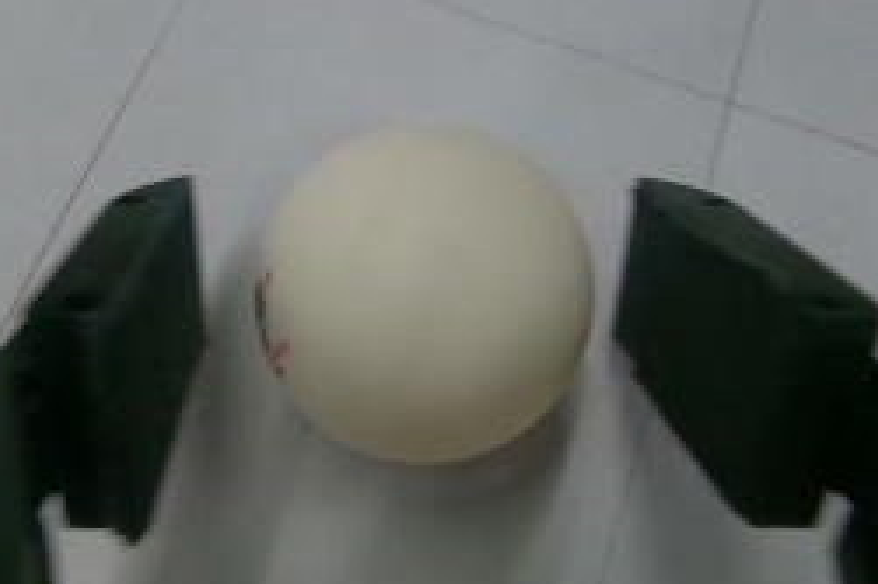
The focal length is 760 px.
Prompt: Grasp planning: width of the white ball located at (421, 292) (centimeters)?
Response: Around 3.7 centimeters, I'd say.

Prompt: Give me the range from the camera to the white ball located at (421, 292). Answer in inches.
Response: Estimated at 3.0 inches.

